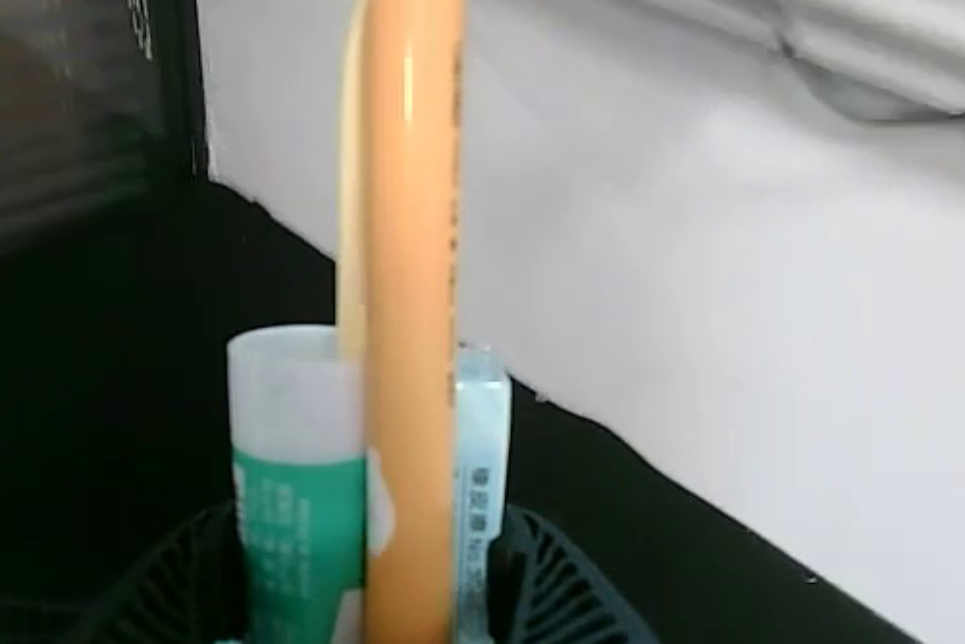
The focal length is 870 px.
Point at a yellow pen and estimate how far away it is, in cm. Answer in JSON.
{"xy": [413, 10], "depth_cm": 9.6}
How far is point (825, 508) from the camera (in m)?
0.450
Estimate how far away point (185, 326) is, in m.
0.619
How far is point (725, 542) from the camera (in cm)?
48.5
